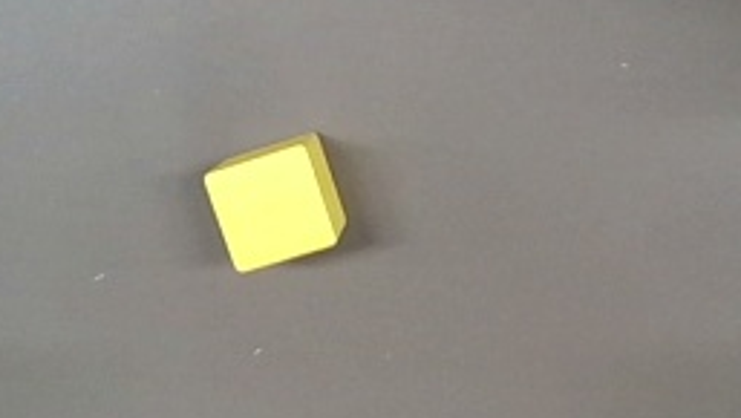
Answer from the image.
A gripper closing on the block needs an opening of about 6 centimeters.
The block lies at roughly 51 centimeters from the camera.
